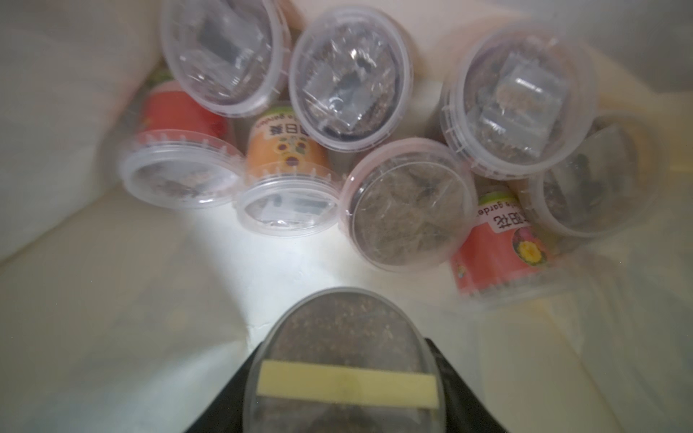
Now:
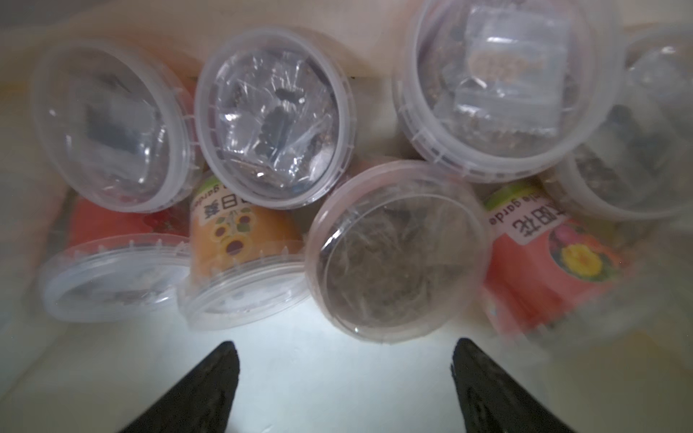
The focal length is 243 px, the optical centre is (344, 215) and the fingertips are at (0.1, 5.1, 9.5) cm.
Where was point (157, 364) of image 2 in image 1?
[181, 251]
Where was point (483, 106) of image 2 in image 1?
[498, 124]
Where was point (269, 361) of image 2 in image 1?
[278, 275]
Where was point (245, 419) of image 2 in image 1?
[249, 314]
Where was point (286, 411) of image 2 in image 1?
[282, 315]
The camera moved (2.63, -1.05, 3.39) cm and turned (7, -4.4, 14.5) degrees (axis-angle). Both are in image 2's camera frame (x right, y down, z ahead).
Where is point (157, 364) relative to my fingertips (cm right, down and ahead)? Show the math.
Same point in image 1: (181, 251)
Lens distortion: small
With the camera's turn undone = (181, 251) rotated by (-7, 4.4, -14.5) degrees = (219, 317)
Parallax in x = 219 - 157 = 62 px
Pixels from centre = 219 - 344 = -125 px
Depth = (focal length * move right - pixels from centre * move ahead) / parallax = (243 * 2.63 - (-125) * 3.39) / 62 = (639.09 - (-423.75)) / 62 = 1062.84 / 62 = 17.1 cm
Right of the camera: about -13.2 cm
Down from the camera: about 9.8 cm
From the fingertips = (right, down, depth) - fingertips = (-13.2, 9.8, 17.1) - (0.1, 5.1, 9.5) = (-13.3, 4.7, 7.6) cm
Would closing now pinch that exact spot? no
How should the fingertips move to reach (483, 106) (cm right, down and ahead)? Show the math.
Same point in image 1: (498, 124)
Lens distortion: small, but non-square pixels can throw off triangulation
Depth by eye: about 9.2 cm
Right of the camera: about 5.3 cm
Down from the camera: about -3.9 cm
From the fingertips = (right, down, depth) - fingertips = (5.3, -3.9, 9.2) - (0.1, 5.1, 9.5) = (5.2, -9.0, -0.3) cm
Would closing now pinch that exact spot? no
